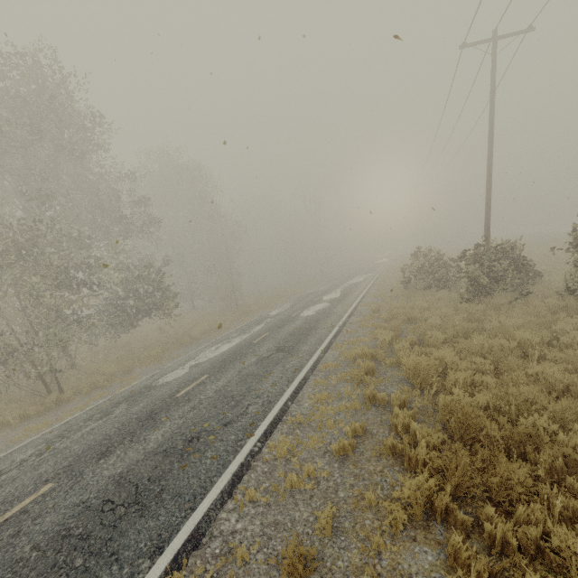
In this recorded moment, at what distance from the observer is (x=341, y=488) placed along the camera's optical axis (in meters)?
4.52

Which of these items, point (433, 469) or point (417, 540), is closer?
point (417, 540)

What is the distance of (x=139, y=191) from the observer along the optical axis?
95.7 feet

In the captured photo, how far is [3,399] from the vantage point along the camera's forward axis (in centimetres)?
1281

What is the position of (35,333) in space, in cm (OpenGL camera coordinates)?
(-1070, -189, -1221)

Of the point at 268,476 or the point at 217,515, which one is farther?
the point at 268,476

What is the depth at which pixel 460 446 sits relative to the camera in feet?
15.7

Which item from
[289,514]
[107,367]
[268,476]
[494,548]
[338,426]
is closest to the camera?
[494,548]

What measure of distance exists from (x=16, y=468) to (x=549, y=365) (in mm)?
12418

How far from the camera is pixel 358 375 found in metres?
7.91

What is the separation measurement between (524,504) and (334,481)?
2.52m

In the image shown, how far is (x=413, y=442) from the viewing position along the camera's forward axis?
5.18 meters

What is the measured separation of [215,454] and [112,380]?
9841 mm

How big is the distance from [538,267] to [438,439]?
18.4 meters

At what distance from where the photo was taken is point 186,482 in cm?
510

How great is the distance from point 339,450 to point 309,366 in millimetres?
4256

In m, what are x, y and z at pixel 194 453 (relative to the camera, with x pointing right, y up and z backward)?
(-1.92, -3.35, -5.87)

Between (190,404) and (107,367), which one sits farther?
(107,367)

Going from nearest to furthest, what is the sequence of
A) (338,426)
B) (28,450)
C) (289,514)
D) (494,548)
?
(494,548) < (289,514) < (338,426) < (28,450)

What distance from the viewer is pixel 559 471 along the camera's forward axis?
4043 millimetres

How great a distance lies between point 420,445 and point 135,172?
21.7 metres

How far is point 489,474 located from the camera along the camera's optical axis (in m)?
3.97

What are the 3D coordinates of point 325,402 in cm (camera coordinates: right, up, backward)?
(92, -284, -725)
